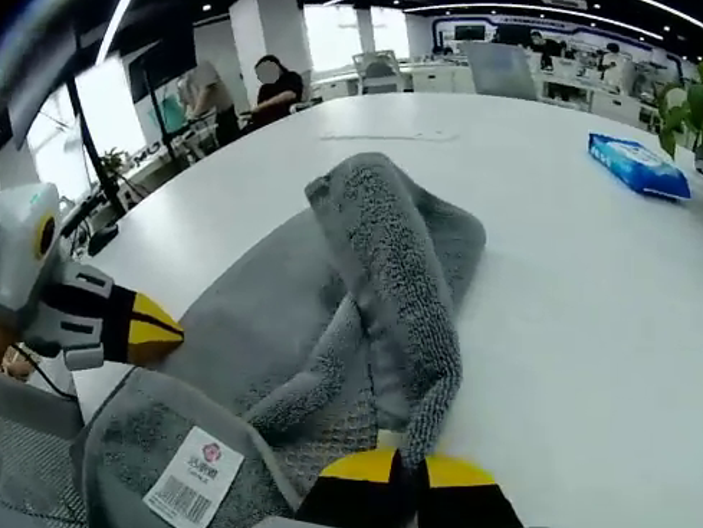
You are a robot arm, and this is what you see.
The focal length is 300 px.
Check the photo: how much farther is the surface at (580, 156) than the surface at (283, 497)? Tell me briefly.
Just about 25.6 cm.
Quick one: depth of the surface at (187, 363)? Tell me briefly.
Close to 17.5 cm.
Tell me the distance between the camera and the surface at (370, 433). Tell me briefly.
It's 10.8 cm away.
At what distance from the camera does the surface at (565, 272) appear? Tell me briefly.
Maybe 17.4 cm.
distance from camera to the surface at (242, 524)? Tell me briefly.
It's about 8.1 cm away.
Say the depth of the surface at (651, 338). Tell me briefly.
11.3 cm or so.
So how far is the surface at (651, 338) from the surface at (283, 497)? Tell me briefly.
My estimate is 21.9 cm.
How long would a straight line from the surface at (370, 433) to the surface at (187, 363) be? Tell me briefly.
Somewhere around 13.7 cm.
